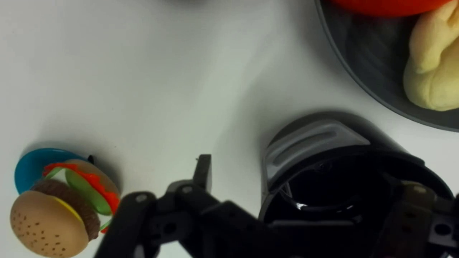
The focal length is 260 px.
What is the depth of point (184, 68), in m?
0.21
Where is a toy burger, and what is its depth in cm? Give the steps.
Location: (62, 211)
Edges: (34, 183), (96, 237)
Size in pixels = sqrt((96 - 34)**2 + (237 - 183)**2) = 82 px
True size ~ 6.5 cm
Distance from the camera = focal length * true size / size in pixels = 260 * 6.5 / 82 = 20.6 cm
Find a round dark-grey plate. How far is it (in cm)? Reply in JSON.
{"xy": [368, 39], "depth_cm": 18.2}
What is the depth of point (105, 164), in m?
0.25
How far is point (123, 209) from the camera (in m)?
0.10
